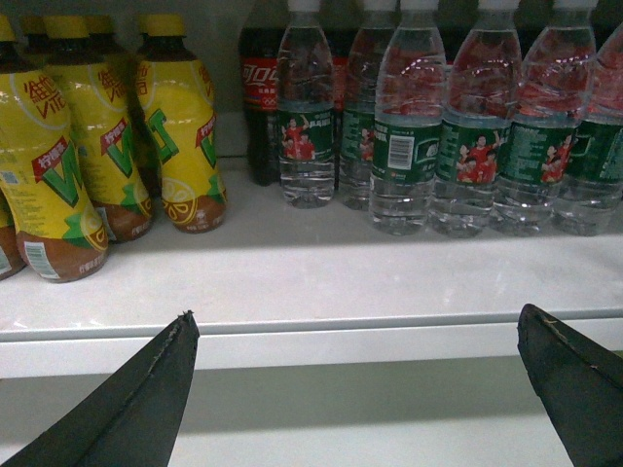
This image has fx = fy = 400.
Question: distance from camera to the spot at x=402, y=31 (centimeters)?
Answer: 33.2 cm

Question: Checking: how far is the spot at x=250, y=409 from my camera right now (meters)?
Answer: 0.513 m

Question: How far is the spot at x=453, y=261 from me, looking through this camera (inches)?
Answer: 14.5 in

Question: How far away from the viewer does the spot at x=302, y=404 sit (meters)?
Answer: 0.518 m

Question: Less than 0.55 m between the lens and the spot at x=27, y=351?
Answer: Yes

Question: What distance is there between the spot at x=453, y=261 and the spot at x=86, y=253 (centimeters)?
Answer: 32.4 cm

